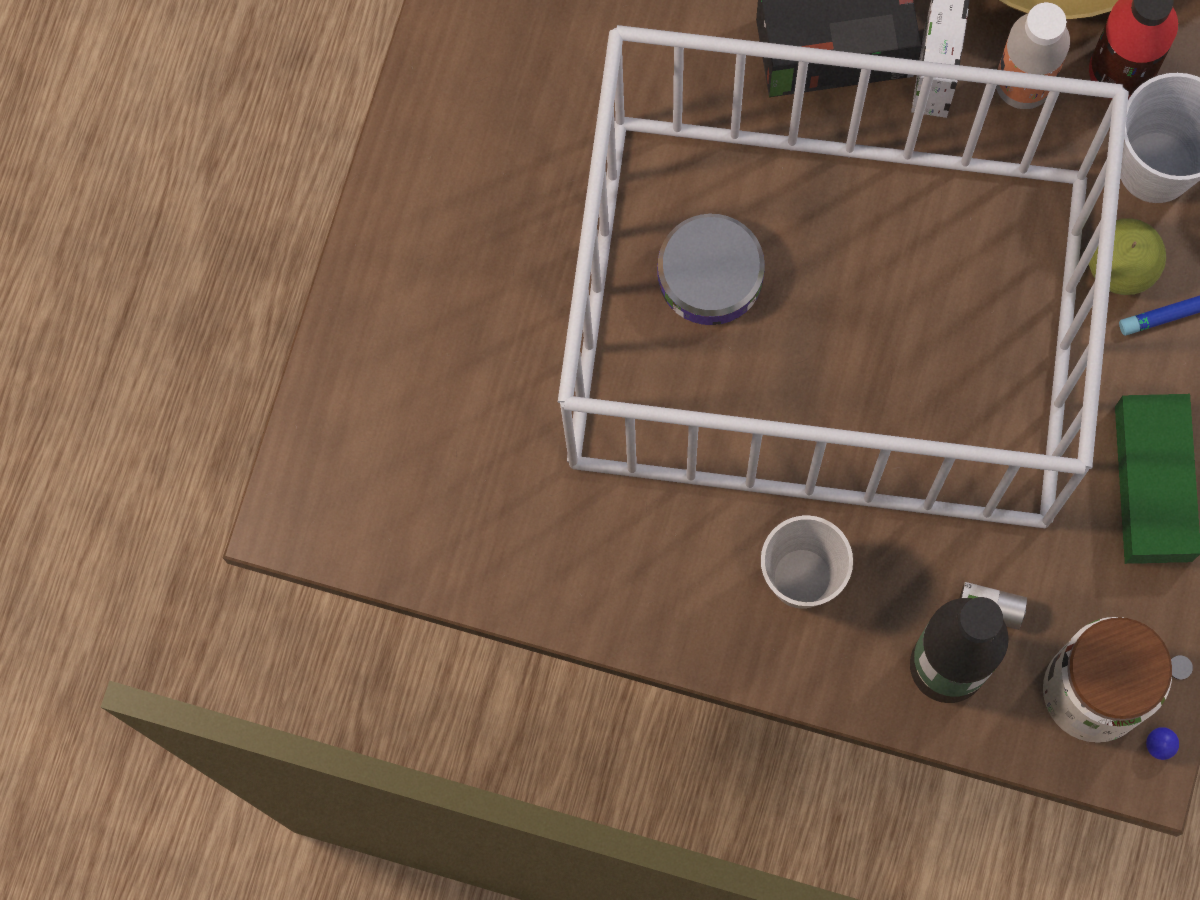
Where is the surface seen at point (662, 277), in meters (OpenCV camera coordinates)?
(0.050, -0.137, 2.214)

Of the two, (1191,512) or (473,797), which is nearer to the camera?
(473,797)

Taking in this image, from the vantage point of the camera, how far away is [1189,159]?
2.26 m

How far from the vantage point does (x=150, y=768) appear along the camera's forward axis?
305.8 centimetres

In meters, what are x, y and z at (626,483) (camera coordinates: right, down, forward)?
(0.021, 0.027, 2.212)

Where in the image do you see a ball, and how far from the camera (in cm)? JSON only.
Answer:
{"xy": [1162, 743], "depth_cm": 213.4}

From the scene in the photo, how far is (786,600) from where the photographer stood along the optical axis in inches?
83.17

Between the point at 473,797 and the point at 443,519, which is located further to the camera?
the point at 443,519

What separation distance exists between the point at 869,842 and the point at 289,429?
105.9 cm

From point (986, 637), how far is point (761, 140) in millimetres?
512

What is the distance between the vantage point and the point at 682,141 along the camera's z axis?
2273 millimetres

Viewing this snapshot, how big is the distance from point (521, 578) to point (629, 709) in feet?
2.91

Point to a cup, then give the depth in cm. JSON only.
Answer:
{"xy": [1162, 138], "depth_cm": 226.1}

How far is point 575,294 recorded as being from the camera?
2024 millimetres

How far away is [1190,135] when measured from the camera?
2.24m

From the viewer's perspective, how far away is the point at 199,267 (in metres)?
3.18

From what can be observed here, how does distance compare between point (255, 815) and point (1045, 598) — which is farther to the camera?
point (255, 815)

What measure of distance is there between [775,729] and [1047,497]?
36.13 inches

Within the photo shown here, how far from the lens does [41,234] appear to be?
10.476 feet
